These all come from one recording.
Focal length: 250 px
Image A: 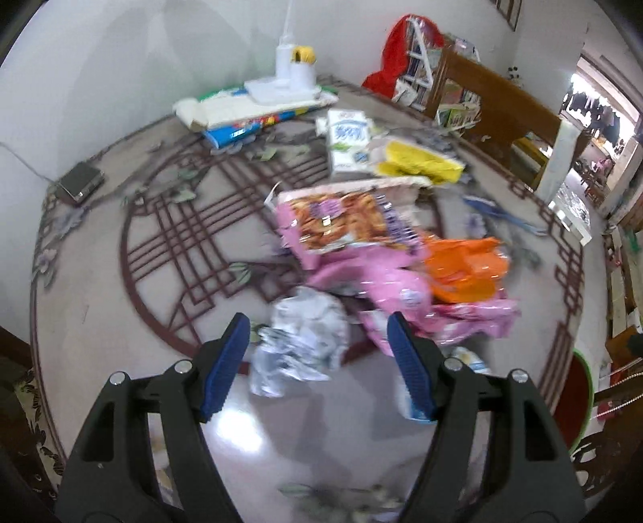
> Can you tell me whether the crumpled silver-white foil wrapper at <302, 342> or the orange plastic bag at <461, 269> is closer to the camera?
crumpled silver-white foil wrapper
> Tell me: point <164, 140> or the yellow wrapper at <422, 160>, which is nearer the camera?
yellow wrapper at <422, 160>
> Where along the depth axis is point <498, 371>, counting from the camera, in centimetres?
18.3
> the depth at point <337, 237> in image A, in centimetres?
19.5
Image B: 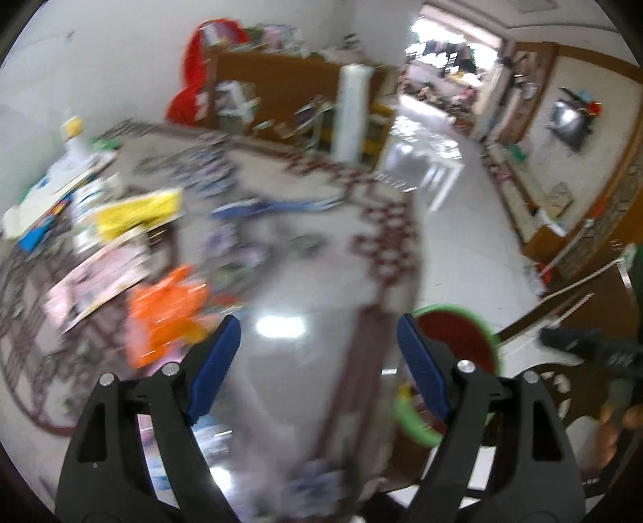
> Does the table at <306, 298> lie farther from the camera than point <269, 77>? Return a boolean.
false
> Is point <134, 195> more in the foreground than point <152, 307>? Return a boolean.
false
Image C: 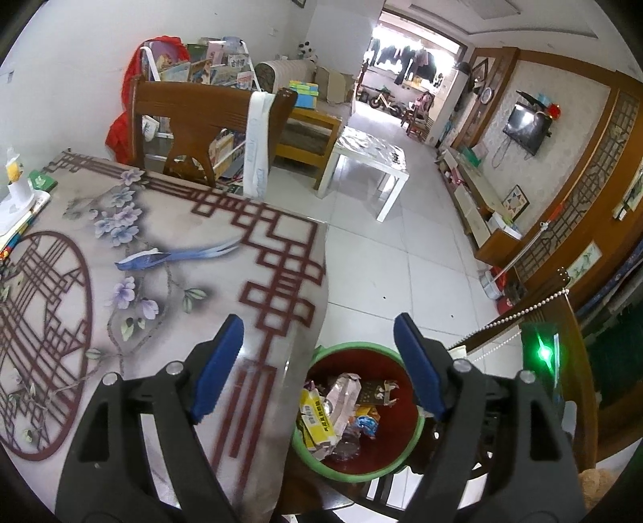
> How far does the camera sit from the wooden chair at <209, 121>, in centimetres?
41.6
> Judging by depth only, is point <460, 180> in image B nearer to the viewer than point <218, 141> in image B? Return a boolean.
false
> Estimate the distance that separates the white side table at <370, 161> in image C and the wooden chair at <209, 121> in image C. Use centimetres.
133.7
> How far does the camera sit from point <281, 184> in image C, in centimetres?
183.7
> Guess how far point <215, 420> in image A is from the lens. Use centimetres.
15.3
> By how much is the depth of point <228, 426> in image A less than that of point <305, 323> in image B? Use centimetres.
10.7
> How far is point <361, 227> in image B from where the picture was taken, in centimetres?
36.7
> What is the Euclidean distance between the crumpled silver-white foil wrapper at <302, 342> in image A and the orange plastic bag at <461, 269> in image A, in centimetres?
15.4
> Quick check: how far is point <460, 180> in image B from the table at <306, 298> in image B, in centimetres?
262.6
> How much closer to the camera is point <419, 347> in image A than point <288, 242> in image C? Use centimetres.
32.5
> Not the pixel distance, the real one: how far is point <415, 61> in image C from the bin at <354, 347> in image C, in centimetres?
572.5
